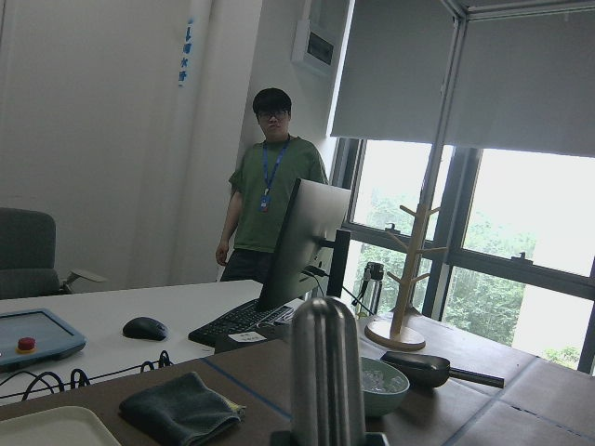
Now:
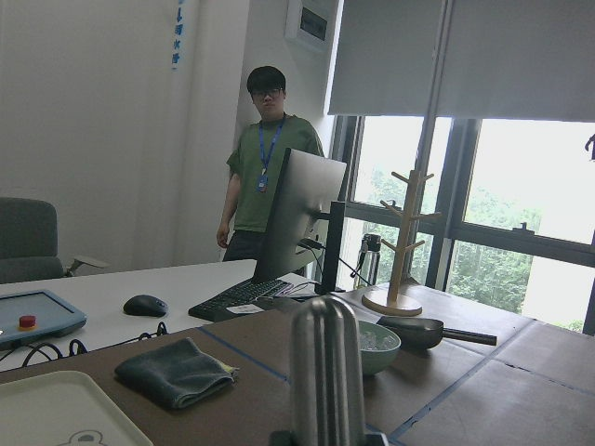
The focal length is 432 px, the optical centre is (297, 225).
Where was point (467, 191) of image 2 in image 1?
[466, 219]
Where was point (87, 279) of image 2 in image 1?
[87, 297]
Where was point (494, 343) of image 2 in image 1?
[501, 385]
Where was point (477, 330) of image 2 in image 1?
[481, 368]
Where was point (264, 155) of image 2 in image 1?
[267, 175]
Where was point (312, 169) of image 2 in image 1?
[320, 198]
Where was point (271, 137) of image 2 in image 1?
[275, 157]
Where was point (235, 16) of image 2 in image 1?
[244, 37]
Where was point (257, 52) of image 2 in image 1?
[263, 74]
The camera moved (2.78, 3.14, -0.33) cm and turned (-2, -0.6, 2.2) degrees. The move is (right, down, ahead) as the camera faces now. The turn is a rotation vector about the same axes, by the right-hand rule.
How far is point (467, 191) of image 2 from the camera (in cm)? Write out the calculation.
In image 1: (466, 219)
Lens distortion: small
With the camera's turn undone = (466, 219) rotated by (2, 0.6, -2.2) degrees = (471, 197)
Disparity in y = 197 − 191 = 6 px, too small to triangulate
Depth by eye ≈ 270.6 cm
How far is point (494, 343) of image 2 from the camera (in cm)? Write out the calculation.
In image 1: (501, 385)
Lens distortion: small
With the camera's turn undone = (501, 385) rotated by (2, 0.6, -2.2) degrees = (510, 361)
Disparity in y = 361 − 343 = 18 px
Pixels from centre = 361 − 225 = 136 px
Depth = (focal length × move down − pixels from centre × move ahead) ÷ disparity = (432 × 3.14 − 136 × (-0.33)) ÷ 18 = (1356.48 − (-44.88)) ÷ 18 = 1401.36 ÷ 18 = 77.9 cm
